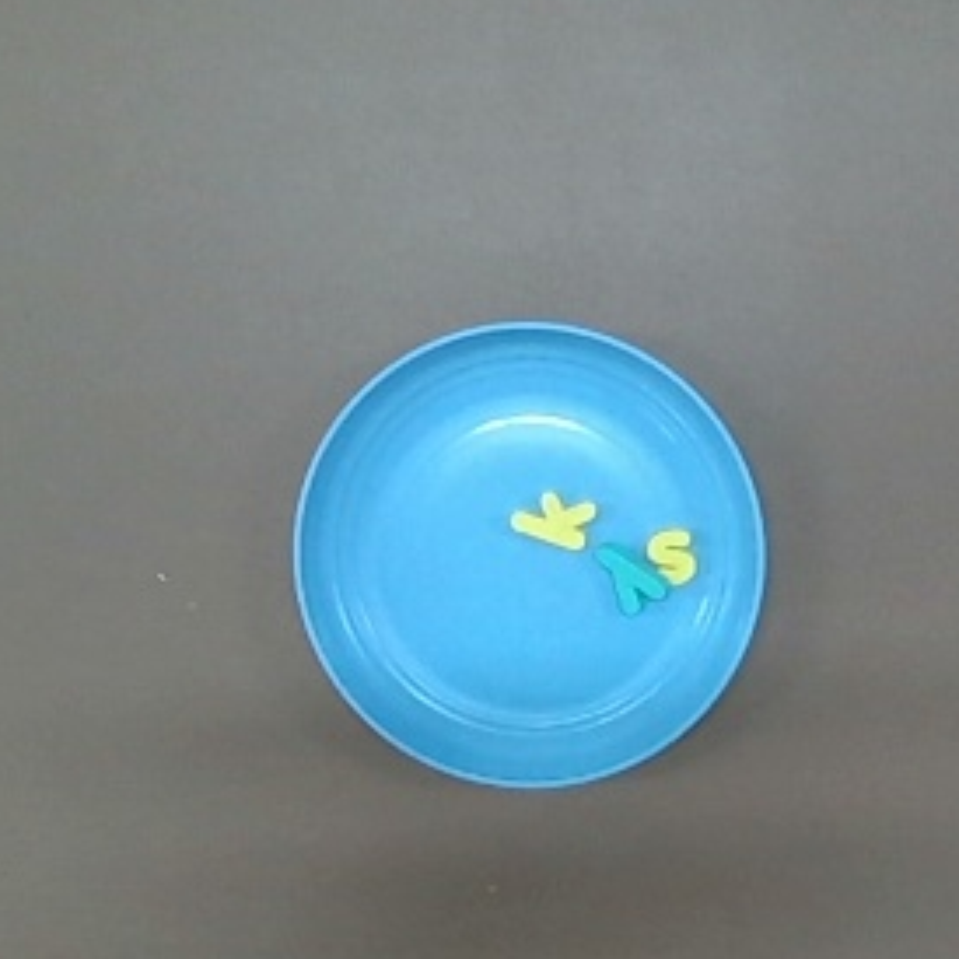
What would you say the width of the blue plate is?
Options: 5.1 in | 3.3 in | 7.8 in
7.8 in
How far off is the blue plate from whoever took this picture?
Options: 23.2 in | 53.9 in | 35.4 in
23.2 in
